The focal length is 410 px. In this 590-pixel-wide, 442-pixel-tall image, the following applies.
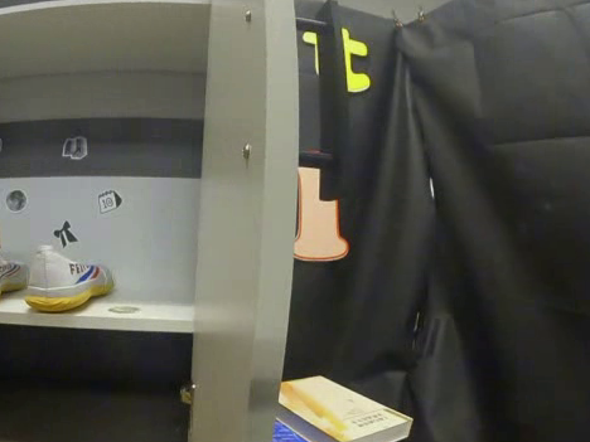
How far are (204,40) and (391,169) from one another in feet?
2.20

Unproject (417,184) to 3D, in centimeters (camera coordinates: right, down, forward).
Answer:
(33.7, -12.2, 106.4)

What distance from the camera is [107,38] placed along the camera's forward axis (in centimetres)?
50.8

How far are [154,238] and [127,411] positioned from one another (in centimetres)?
32.3

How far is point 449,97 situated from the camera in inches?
38.63

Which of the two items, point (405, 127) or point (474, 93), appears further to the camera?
point (405, 127)

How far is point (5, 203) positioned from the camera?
556 millimetres

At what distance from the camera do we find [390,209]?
1068 mm

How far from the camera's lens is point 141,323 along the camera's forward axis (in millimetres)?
388

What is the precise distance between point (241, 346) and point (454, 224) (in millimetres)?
898

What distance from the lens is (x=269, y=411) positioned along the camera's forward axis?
0.534ft

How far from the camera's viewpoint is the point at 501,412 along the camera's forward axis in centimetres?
73.7

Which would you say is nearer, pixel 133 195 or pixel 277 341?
pixel 277 341

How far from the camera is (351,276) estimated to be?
1038 millimetres

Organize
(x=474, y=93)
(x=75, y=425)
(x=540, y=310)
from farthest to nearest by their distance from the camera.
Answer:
(x=474, y=93) > (x=540, y=310) > (x=75, y=425)

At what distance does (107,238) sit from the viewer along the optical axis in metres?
0.62

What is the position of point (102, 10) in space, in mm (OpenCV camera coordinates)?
(-223, -339, 430)

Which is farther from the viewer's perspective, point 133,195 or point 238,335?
point 133,195

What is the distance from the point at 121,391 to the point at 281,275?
0.56 metres

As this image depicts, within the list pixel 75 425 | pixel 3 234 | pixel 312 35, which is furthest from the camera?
pixel 312 35

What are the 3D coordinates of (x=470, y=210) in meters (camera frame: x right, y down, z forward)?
(0.430, -0.047, 0.917)

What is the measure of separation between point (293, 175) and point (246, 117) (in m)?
0.06

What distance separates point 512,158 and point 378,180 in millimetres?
389
